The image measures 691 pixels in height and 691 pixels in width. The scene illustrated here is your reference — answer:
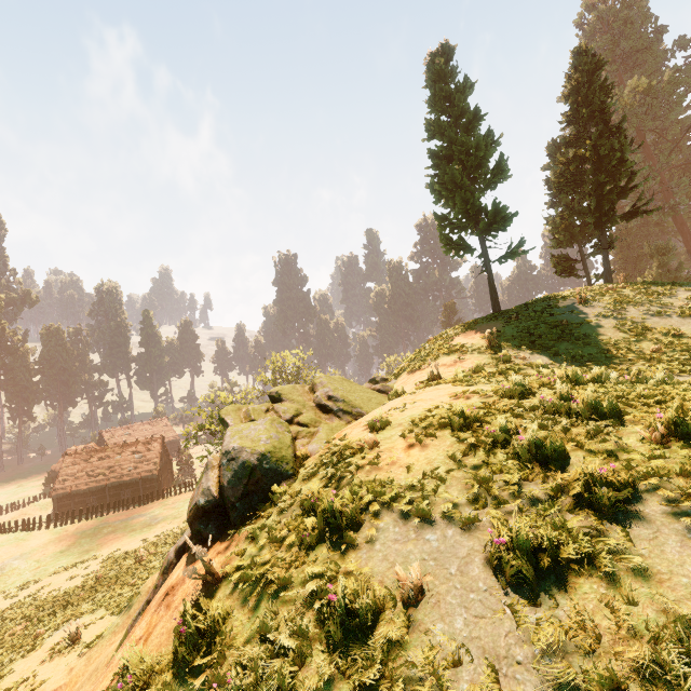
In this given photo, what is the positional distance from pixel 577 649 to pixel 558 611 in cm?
30

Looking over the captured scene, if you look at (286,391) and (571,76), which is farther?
(571,76)

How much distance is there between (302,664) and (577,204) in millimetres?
35421

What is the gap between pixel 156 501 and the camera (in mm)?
40750

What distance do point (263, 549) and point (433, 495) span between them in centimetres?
287

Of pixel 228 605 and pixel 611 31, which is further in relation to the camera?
pixel 611 31

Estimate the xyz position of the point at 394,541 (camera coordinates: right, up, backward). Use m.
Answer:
(0.62, -2.48, -4.38)

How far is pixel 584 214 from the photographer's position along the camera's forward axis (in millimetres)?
24281

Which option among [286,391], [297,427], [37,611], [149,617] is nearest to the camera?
[149,617]

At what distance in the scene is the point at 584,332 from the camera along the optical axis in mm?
14461

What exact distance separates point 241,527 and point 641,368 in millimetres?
13056

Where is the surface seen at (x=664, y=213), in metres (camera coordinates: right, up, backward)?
(44.50, 18.45, -48.19)

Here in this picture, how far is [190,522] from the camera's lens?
7141 mm

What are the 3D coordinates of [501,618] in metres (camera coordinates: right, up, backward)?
(1.45, -2.54, -3.22)

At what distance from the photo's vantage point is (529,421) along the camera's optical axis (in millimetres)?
5648

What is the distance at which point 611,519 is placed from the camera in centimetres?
375

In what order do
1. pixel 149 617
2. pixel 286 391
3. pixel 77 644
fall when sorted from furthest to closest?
pixel 77 644, pixel 286 391, pixel 149 617

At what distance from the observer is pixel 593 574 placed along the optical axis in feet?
10.8

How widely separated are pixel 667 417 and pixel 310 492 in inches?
215

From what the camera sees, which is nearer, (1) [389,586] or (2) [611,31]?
(1) [389,586]

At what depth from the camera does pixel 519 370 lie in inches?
486

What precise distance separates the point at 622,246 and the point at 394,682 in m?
70.9

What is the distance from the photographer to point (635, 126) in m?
48.7
